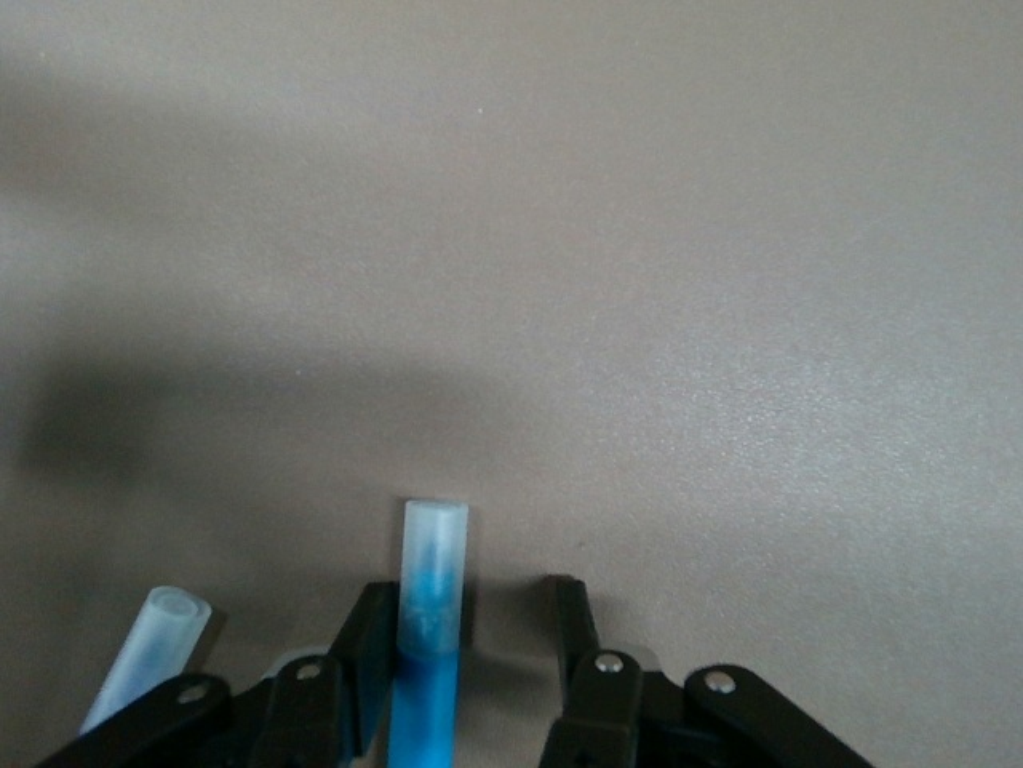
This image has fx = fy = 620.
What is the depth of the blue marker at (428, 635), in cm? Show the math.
True span ≈ 1.4 cm
Edge pixels: (398, 633), (457, 637)
Span in pixels = √((457 - 398)² + (637 - 633)²) = 59 px
Depth = focal length × true span / span in pixels = 620 × 1.4 / 59 = 14.7 cm
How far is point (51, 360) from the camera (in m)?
0.158
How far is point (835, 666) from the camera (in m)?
0.152
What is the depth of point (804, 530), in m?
0.153
